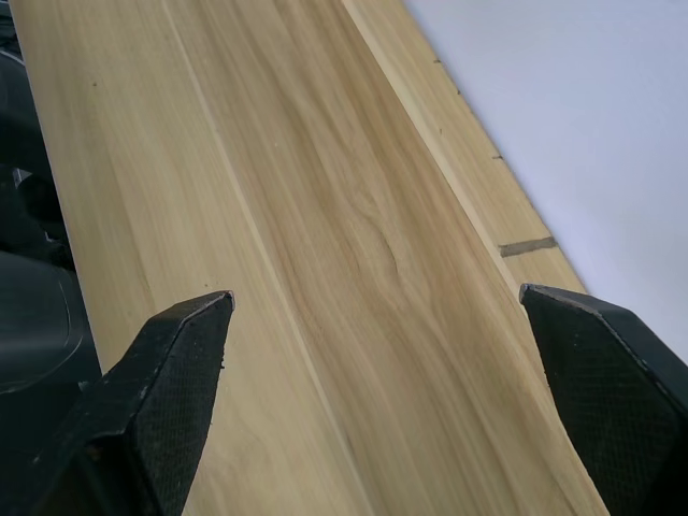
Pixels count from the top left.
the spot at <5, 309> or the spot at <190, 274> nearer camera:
The spot at <190, 274>.
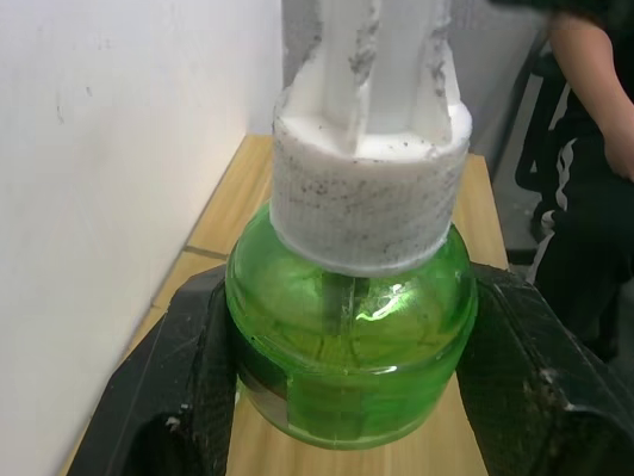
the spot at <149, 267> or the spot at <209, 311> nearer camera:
The spot at <209, 311>.
